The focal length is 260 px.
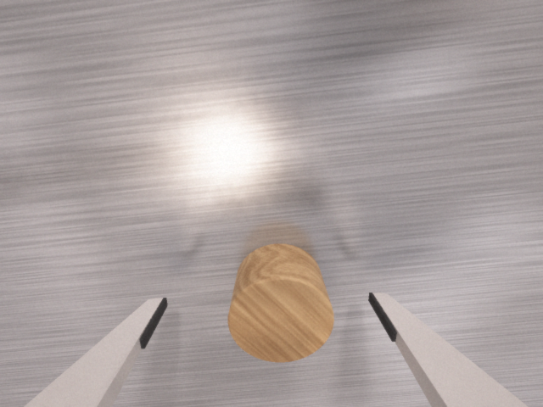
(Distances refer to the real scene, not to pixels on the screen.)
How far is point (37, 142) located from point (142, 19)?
73 millimetres

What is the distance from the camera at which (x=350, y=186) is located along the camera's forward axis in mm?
128

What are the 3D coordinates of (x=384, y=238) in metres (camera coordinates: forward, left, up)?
(0.137, -0.059, -0.018)

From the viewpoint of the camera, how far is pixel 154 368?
166mm

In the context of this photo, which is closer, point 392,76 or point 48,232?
point 392,76

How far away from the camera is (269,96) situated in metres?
0.115

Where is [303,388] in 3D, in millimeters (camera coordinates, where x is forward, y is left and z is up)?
(172, -21, -121)

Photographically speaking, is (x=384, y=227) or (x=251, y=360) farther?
(x=251, y=360)

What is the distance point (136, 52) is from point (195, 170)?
0.053 metres

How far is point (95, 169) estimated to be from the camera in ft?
0.410

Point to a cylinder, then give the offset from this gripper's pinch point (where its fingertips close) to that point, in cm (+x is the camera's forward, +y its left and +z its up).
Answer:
[280,304], offset (-1.2, -0.5, 0.2)

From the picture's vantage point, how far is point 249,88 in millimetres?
114

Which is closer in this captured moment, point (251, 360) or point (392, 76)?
point (392, 76)

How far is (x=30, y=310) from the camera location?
15.1 cm

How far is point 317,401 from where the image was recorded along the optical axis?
0.577 ft

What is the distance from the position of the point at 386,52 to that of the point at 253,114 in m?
0.061

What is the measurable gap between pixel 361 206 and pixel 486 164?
0.061 metres

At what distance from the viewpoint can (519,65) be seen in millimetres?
111
